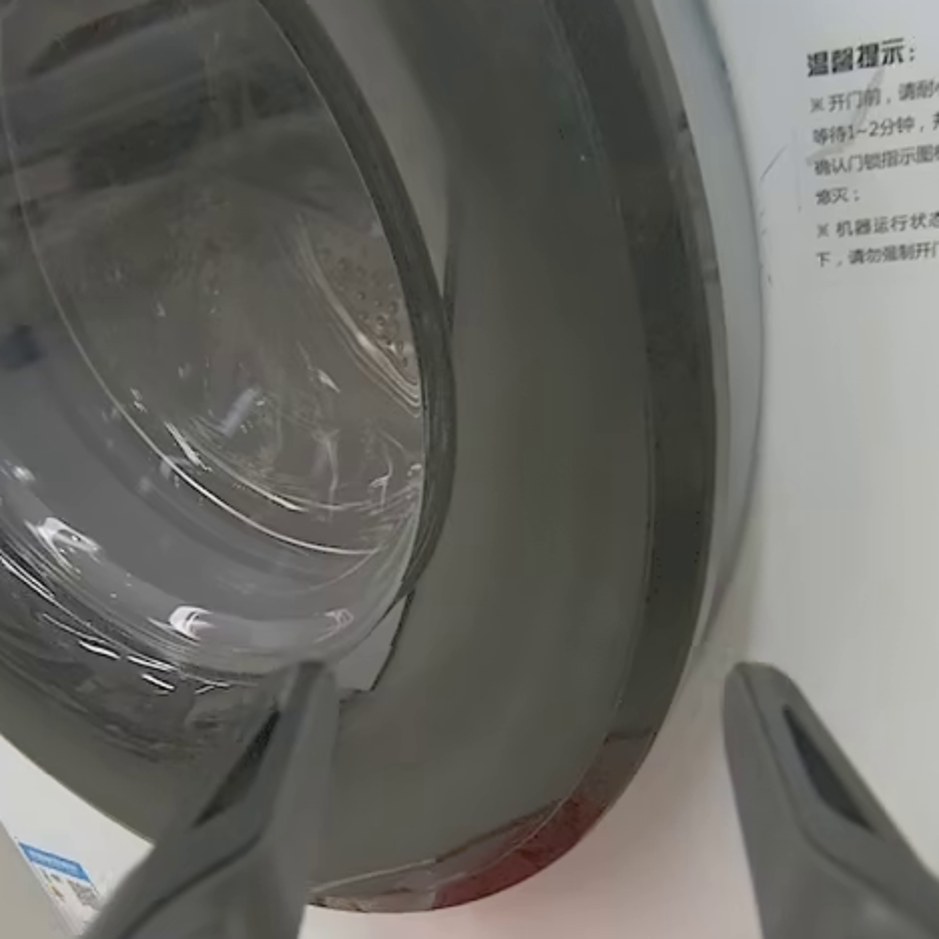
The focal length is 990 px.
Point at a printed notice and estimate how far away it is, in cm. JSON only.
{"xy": [887, 129], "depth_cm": 21.6}
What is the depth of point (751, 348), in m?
0.249
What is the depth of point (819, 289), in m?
0.241
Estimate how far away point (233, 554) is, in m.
0.458
